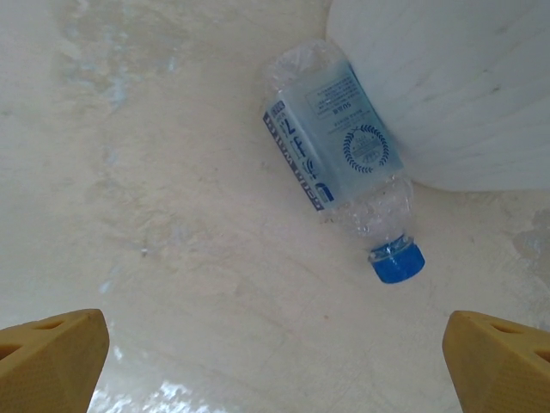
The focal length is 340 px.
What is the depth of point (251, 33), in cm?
25.2
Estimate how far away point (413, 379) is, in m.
0.254
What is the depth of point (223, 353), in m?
0.234
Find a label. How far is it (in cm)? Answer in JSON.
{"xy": [337, 146], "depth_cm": 19.9}
